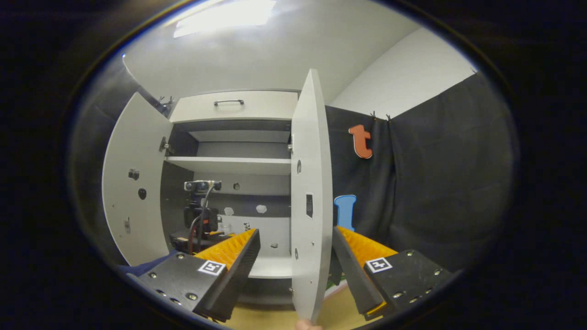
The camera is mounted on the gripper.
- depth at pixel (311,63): 117.9 cm
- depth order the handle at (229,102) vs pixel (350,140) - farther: pixel (350,140)
